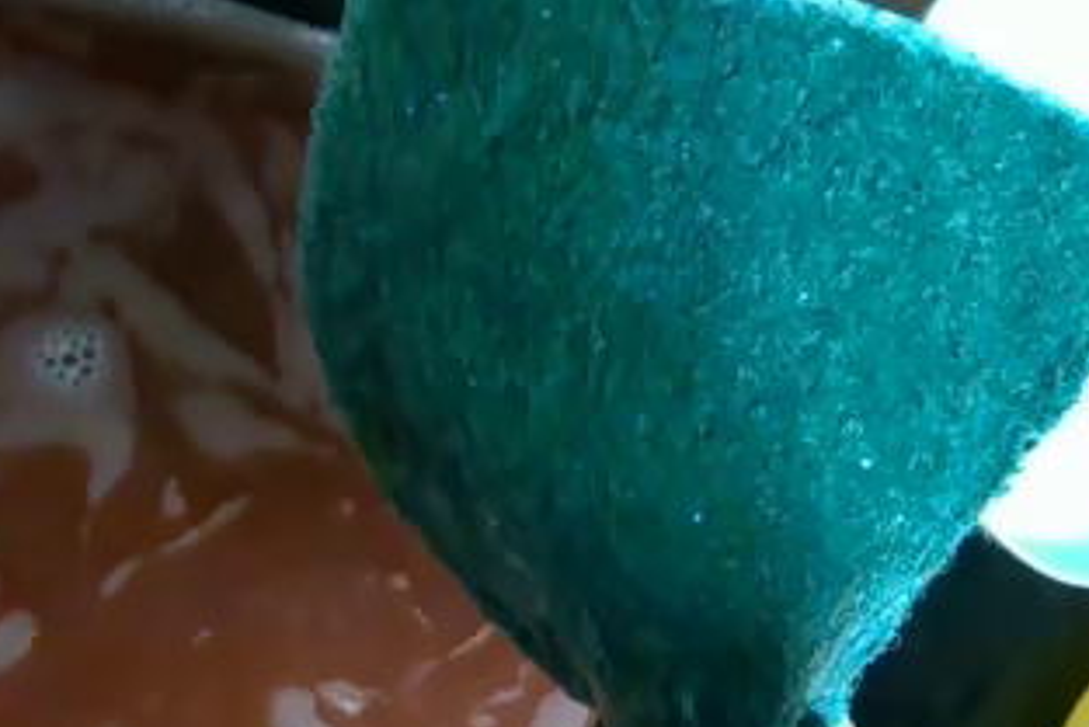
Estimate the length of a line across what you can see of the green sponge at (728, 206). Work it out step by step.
True size ≈ 5.1 cm
Endpoints: (428, 536), (899, 19)
Apparent size = √((899 - 428)² + (536 - 19)²) = 699 px
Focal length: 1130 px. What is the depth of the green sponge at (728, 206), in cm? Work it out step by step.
Distance = focal length × true size / apparent size = 1130 × 5.1 / 699 = 8.2 cm
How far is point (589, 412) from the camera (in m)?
0.08
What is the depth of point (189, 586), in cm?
19.3
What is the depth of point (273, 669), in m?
0.20
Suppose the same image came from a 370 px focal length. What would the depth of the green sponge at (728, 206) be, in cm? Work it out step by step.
Distance = focal length × true size / apparent size = 370 × 5.1 / 699 = 2.7 cm
